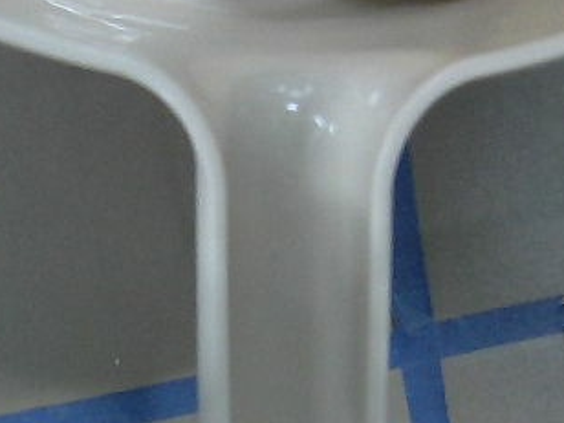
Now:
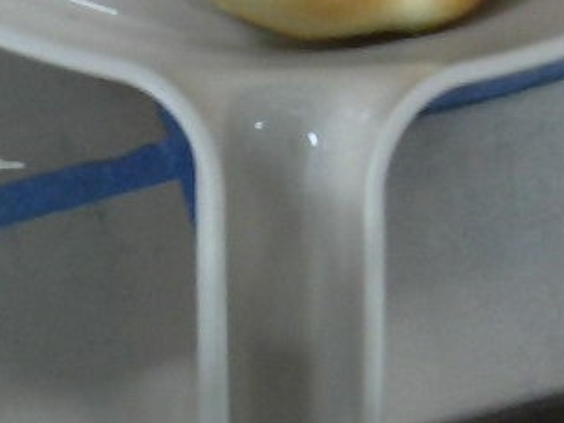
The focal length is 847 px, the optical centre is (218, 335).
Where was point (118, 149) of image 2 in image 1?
hidden
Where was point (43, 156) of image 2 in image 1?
hidden
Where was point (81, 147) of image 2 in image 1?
hidden
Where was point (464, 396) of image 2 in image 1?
out of view
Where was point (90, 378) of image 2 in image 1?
out of view
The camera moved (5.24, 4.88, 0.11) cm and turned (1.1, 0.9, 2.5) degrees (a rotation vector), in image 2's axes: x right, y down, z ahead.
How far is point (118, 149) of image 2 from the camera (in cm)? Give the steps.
Match in image 1: hidden, so can't triangulate
Depth by eye ~ 21.0 cm
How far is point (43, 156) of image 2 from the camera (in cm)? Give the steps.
Match in image 1: hidden, so can't triangulate
Depth by eye ~ 20.9 cm
